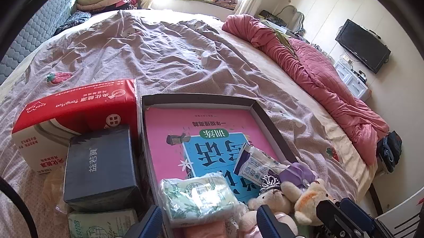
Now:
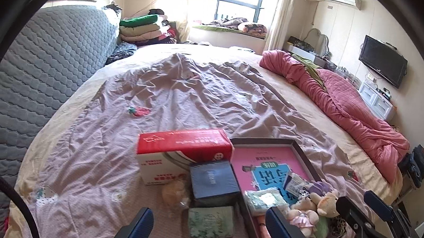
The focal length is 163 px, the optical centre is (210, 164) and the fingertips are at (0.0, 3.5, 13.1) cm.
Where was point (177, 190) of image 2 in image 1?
[53, 184]
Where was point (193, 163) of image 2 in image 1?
[77, 136]
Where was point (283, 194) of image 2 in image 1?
[234, 181]
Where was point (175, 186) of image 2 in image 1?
[53, 176]
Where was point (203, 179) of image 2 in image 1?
[80, 163]
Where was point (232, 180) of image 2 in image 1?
[125, 165]
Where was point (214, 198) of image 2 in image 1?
[91, 199]
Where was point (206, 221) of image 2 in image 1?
[93, 237]
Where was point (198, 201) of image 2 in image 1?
[69, 204]
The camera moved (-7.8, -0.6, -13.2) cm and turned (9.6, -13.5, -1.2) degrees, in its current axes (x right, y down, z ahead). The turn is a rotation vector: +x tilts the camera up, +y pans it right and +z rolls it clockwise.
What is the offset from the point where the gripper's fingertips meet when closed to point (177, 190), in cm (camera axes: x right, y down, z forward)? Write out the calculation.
Match in image 1: (53, 184)
Lens distortion: too large to triangulate
Estimated depth ~ 27.3 cm
Right of the camera ~ -5.7 cm
Down from the camera ~ 4.4 cm
From the fingertips = (right, down, depth) - fingertips = (-5.7, 4.4, 27.3) - (0.0, 3.5, 13.1) = (-5.7, 0.9, 14.2) cm
Is that point where the fingertips would close? no
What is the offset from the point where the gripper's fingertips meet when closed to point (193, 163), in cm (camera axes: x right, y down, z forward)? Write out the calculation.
Match in image 1: (77, 136)
Lens distortion: too large to triangulate
Estimated depth ~ 29.3 cm
Right of the camera = (x - centre x) * depth / focal length = (193 - 210) * 29.3 / 163 = -3.1 cm
Down from the camera = (y - centre y) * depth / focal length = (163 - 164) * 29.3 / 163 = -0.2 cm
From the fingertips = (right, down, depth) - fingertips = (-3.1, -0.2, 29.3) - (0.0, 3.5, 13.1) = (-3.1, -3.7, 16.2) cm
Is that point where the fingertips would close? no
